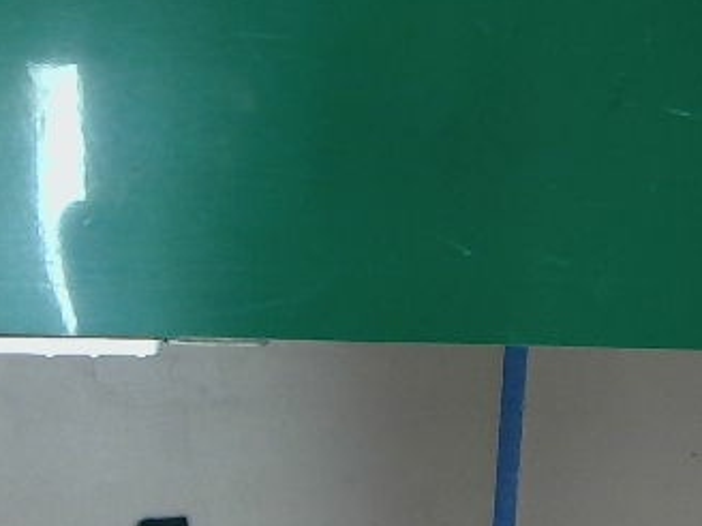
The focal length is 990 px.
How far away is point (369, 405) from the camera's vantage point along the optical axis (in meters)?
0.410

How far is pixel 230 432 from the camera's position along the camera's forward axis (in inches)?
16.16

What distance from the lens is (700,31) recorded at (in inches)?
12.02

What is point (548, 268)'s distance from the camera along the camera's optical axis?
1.058 feet

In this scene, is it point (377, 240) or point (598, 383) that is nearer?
point (377, 240)

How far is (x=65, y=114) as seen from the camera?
30.5cm

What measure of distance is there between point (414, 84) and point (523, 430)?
0.175 meters

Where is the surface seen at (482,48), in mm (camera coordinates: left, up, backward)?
(-41, 67, -304)

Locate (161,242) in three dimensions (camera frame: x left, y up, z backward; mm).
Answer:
(59, 7, -316)

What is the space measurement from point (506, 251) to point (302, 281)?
0.066 meters

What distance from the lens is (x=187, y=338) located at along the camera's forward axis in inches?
12.70

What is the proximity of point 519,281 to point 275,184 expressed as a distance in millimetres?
85

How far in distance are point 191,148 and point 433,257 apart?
0.084 metres

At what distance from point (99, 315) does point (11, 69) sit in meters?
0.080

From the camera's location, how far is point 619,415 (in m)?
0.417

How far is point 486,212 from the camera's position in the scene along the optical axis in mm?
318

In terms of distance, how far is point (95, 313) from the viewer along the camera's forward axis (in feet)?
1.048

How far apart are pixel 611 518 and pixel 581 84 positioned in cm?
21.0

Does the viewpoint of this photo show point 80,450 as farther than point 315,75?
Yes

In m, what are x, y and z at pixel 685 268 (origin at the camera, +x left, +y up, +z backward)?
(-0.111, -0.002, -0.325)

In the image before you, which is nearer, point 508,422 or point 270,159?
point 270,159
